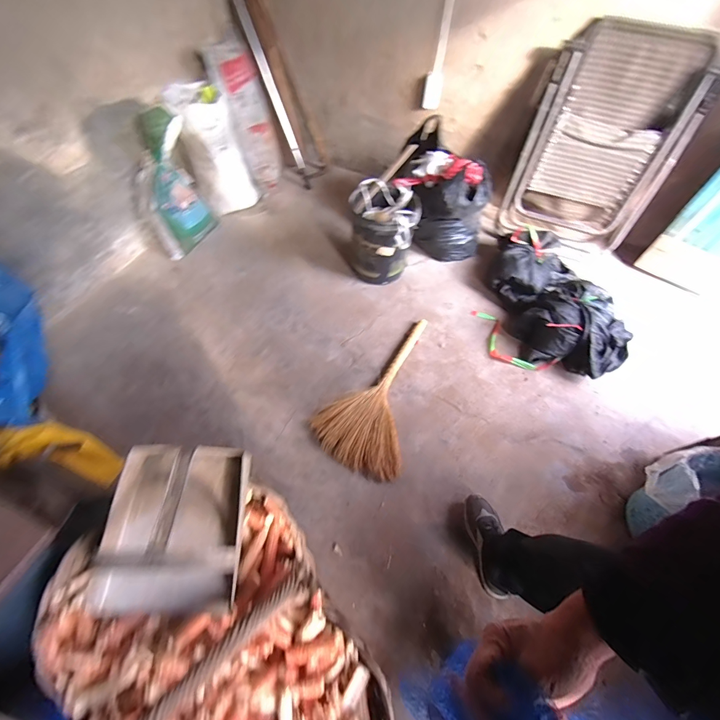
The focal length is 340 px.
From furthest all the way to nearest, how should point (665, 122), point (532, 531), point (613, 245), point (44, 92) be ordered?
point (613, 245) → point (665, 122) → point (44, 92) → point (532, 531)

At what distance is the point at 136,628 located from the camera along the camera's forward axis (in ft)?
2.26

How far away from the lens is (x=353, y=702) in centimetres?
66.4

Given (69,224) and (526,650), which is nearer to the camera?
(526,650)

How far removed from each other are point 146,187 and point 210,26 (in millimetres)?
874

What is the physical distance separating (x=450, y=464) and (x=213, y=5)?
242.1 cm

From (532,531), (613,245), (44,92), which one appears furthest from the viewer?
(613,245)

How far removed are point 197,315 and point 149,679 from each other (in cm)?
135.6

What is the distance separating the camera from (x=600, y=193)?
65.65 inches

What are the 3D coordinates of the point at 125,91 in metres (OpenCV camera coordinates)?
(-1.056, -1.208, 1.551)

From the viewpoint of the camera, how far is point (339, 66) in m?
1.89

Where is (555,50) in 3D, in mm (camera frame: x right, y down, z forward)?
(848, -1344, 1496)

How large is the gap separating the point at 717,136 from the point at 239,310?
2202mm

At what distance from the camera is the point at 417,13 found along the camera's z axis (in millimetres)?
1601

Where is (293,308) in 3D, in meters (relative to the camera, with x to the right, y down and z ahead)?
(-0.312, -0.246, 1.628)

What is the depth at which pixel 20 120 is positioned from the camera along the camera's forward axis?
1.22 metres

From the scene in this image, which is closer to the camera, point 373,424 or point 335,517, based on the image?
point 335,517

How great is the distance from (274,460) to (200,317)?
83.5 centimetres

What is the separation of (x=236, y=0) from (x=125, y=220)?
4.042 ft

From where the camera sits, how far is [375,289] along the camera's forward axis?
1.74m

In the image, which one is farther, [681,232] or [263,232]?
[263,232]

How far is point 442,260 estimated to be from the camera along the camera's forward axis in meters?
1.88

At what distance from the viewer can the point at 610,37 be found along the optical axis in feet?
4.64
